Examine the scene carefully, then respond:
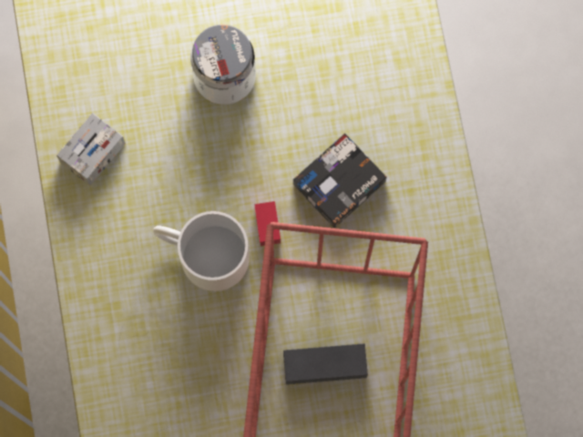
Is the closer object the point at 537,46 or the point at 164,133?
the point at 164,133

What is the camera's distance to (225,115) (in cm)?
219.1

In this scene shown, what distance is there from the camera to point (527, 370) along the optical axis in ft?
9.09

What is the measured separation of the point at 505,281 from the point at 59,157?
3.049ft

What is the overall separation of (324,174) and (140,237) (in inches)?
9.52

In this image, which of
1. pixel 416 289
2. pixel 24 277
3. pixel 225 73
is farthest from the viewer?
pixel 24 277

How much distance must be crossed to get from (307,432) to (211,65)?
18.16 inches

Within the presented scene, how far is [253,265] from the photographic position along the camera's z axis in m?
2.15

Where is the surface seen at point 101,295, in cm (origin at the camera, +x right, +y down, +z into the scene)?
(-23.4, 9.5, 214.1)

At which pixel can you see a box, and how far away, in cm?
(91,148), 214.4 cm

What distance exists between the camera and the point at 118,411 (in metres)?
2.11

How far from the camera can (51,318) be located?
2.79m

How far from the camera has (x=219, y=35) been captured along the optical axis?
2.11 metres

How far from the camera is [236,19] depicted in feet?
7.28

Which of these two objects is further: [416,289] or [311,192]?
[311,192]

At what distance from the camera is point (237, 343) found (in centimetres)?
212.9

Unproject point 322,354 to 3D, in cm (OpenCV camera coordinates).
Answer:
(3.7, 16.5, 209.6)

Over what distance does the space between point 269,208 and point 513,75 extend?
0.87m
